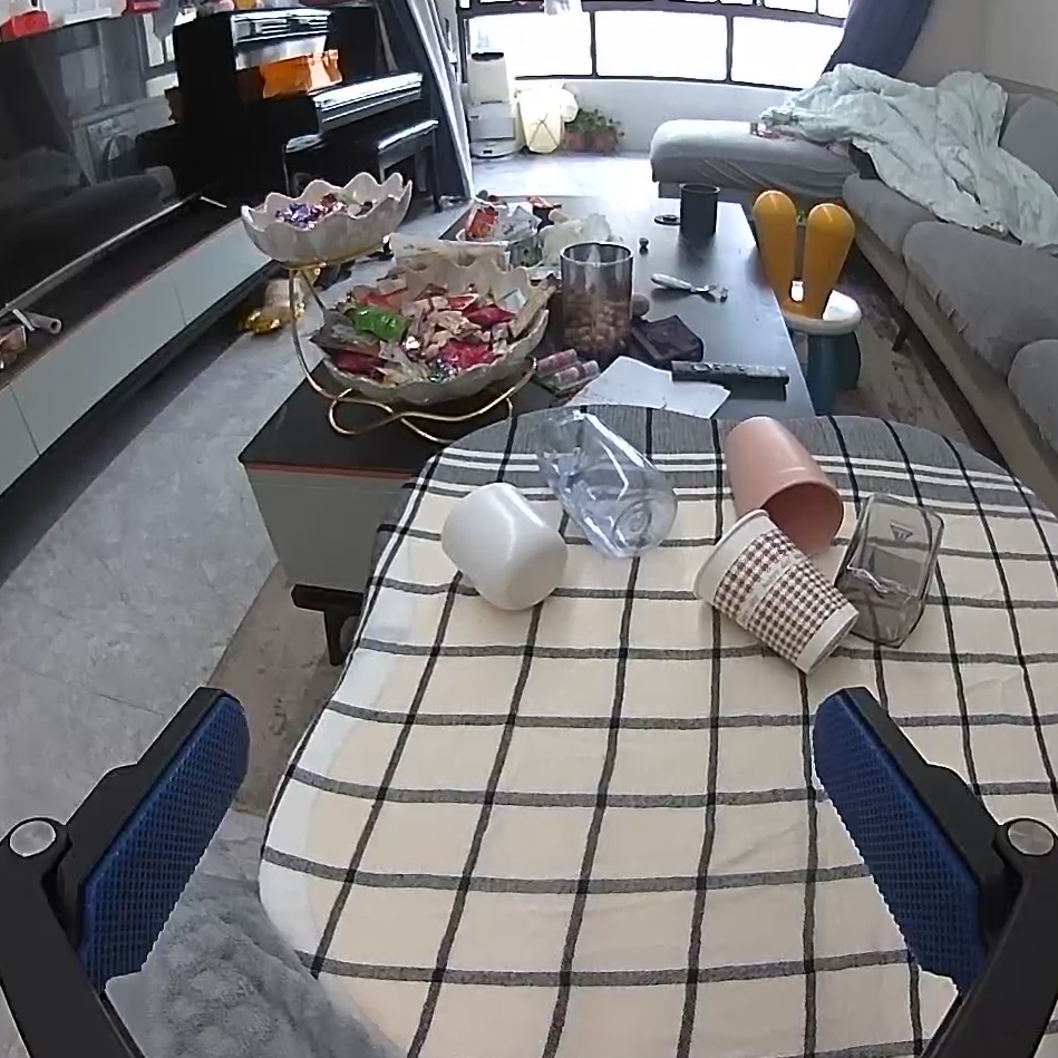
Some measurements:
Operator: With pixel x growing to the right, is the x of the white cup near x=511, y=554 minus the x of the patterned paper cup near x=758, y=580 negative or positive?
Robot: negative
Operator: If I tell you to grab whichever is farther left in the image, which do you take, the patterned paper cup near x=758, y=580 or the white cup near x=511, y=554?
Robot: the white cup
